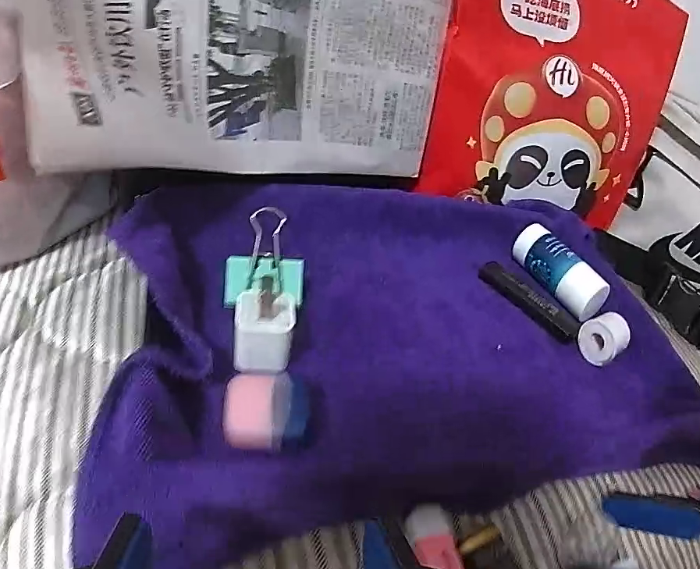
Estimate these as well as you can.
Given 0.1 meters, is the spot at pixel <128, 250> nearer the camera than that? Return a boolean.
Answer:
False
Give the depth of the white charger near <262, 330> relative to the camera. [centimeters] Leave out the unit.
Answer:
20.7
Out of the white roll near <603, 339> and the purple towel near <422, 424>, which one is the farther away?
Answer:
white roll
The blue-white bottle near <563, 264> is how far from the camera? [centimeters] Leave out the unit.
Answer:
32.4
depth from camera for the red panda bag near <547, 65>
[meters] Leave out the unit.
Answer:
0.318
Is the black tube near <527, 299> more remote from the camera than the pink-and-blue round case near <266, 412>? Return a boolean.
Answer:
True
